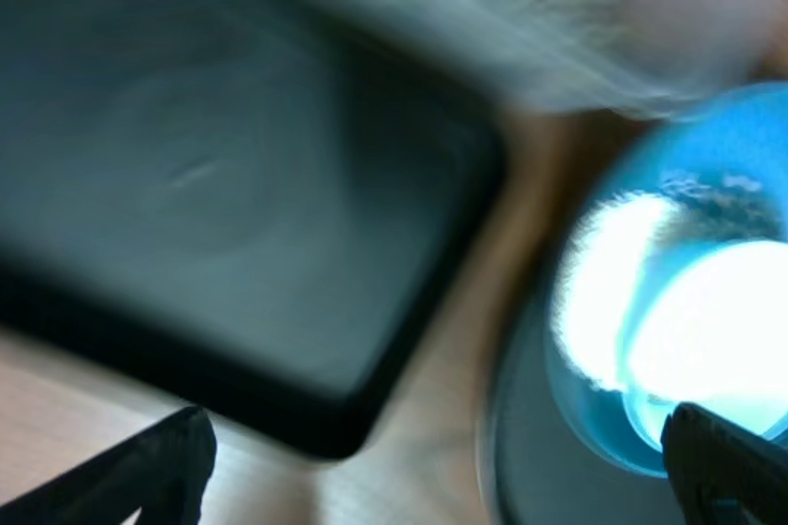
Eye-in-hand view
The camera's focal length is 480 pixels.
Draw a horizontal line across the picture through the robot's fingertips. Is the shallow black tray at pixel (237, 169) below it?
no
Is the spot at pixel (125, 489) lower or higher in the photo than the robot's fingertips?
lower
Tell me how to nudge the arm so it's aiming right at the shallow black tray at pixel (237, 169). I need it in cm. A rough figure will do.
10 left, 1 up
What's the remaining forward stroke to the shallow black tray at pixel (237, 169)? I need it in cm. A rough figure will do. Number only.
16
